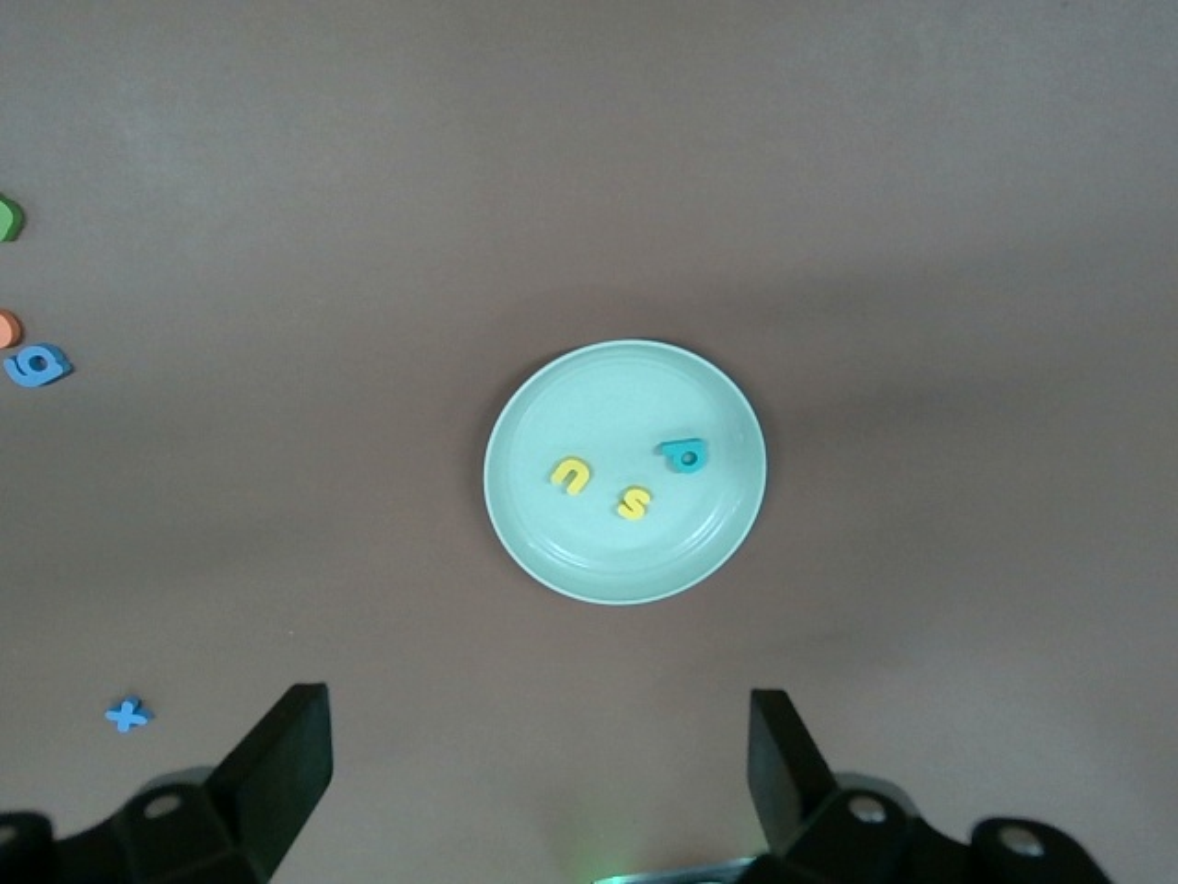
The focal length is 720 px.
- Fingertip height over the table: 0.347 metres
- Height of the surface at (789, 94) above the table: 0.000 metres
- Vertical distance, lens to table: 0.482 metres
